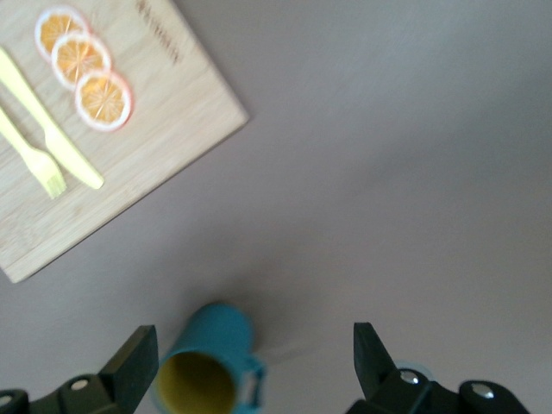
spatial distance the cup located at column 207, row 366 to point column 386, row 289: 21 centimetres
3D dist point column 324, row 22 to point column 463, row 69: 14 centimetres
range to the cup located at column 207, row 366: 35 centimetres
